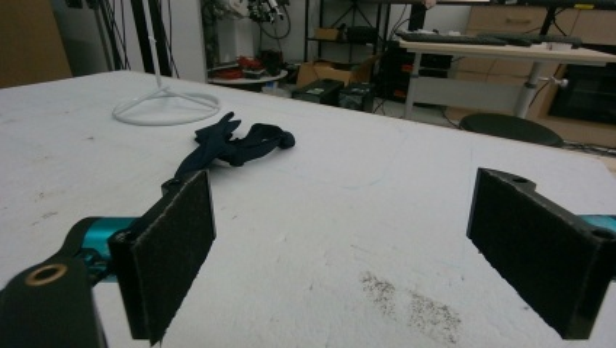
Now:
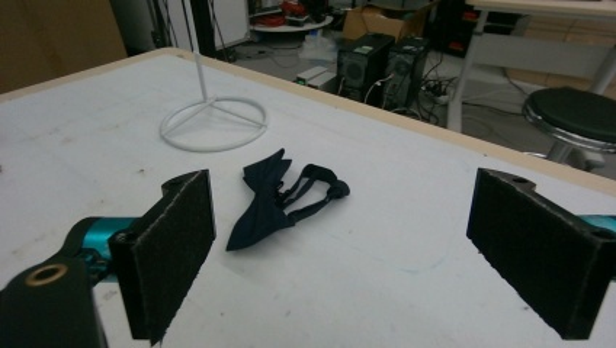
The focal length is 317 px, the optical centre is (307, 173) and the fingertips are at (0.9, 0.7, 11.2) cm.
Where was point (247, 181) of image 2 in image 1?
[198, 140]
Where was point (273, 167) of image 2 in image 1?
[223, 125]
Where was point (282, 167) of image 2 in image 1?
[232, 125]
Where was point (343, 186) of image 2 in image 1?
[289, 136]
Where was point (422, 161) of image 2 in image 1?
[361, 126]
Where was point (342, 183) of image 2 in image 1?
[288, 134]
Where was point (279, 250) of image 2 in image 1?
[228, 180]
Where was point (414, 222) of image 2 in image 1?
[354, 160]
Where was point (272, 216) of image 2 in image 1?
[218, 150]
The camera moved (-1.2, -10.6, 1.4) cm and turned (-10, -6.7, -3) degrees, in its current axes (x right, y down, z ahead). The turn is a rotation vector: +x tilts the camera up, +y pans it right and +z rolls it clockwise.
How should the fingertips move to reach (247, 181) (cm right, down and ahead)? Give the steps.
In image 1: (198, 140)
Lens distortion: small
With the camera's turn undone = (198, 140) rotated by (10, 6.7, 3) degrees = (238, 80)
Shift in y = 80 - 181 = -101 px
Pixels from centre = 80 - 173 = -93 px
Depth = (focal length * move down - pixels from centre * move ahead) / shift = (317 * (-10.6) - (-93) * 1.4) / (-101) = (-3360.2 - (-130.2)) / (-101) = -3230 / (-101) = 32.0 cm
Right of the camera = (x - centre x) * depth / focal length = (247 - 307) * 32.0 / 317 = -6.1 cm
Down from the camera = (y - centre y) * depth / focal length = (181 - 173) * 32.0 / 317 = 0.8 cm
From the fingertips = (right, down, depth) - fingertips = (-6.1, 0.8, 32.0) - (0.9, 0.7, 11.2) = (-7.0, 0.1, 20.8) cm
Between the fingers? no
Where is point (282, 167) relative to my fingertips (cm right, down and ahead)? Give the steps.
In image 1: (232, 125)
Lens distortion: small
With the camera's turn undone = (232, 125) rotated by (10, 6.7, 3) degrees = (272, 65)
Shift in y = 65 - 167 = -102 px
Pixels from centre = 65 - 173 = -108 px
Depth = (focal length * move down - pixels from centre * move ahead) / shift = (317 * (-10.6) - (-108) * 1.4) / (-102) = (-3360.2 - (-151.2)) / (-102) = -3209 / (-102) = 31.5 cm
Right of the camera = (x - centre x) * depth / focal length = (282 - 307) * 31.5 / 317 = -2.5 cm
Down from the camera = (y - centre y) * depth / focal length = (167 - 173) * 31.5 / 317 = -0.6 cm
From the fingertips = (right, down, depth) - fingertips = (-2.5, -0.6, 31.5) - (0.9, 0.7, 11.2) = (-3.4, -1.3, 20.3) cm
Between the fingers? no
